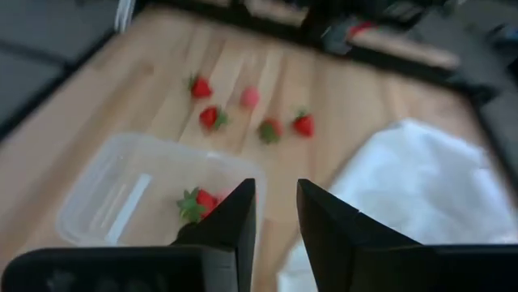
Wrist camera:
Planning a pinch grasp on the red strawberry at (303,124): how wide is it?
From the image, the width of the red strawberry at (303,124) is estimated at 33 mm.
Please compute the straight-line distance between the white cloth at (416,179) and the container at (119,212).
A string stretched from the white cloth at (416,179) to the container at (119,212) would measure 404 mm.
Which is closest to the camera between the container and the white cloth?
Between the container and the white cloth, the one that comes first in depth is the container.
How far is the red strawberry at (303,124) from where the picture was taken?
The red strawberry at (303,124) appears at a camera distance of 409 mm.
